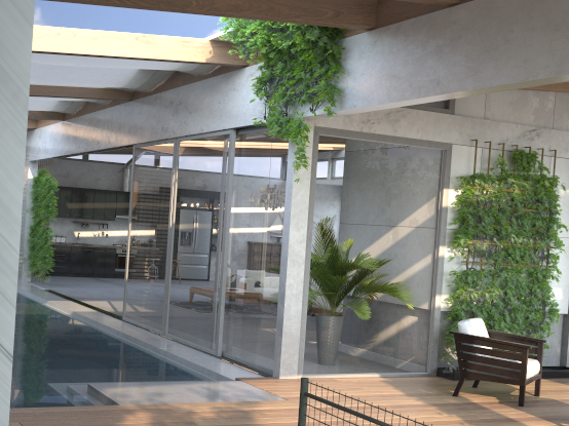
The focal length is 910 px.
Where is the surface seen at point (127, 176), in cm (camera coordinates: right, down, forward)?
(-417, -98, 2419)

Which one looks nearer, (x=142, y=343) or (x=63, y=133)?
(x=142, y=343)

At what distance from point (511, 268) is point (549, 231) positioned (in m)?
0.65

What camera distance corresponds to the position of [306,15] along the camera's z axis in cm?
796

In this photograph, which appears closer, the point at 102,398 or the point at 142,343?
the point at 102,398

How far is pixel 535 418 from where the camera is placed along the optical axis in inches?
324

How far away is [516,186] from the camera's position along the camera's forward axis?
34.9 ft

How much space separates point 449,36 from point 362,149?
2728 mm

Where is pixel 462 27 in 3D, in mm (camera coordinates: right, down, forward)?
(1380, -1439, 7162)

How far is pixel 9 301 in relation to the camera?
1858 mm

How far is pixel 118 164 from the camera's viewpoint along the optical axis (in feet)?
79.6

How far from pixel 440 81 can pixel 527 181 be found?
12.5 feet

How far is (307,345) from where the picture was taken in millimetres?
9622

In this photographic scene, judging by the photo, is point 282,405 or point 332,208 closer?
point 282,405

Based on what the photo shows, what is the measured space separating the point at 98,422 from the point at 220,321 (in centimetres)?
408

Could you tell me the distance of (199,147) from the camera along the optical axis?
38.5 feet

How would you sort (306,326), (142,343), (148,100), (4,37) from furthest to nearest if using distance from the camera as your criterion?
(148,100), (142,343), (306,326), (4,37)

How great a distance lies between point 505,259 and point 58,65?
5.80m

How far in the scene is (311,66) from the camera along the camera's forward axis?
28.9 ft

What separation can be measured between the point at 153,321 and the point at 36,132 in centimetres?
874

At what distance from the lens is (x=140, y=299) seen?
13.4 m

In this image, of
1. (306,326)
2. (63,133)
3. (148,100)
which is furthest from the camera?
(63,133)

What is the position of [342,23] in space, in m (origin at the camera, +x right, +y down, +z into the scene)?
(0.51, -1.67, 8.13)
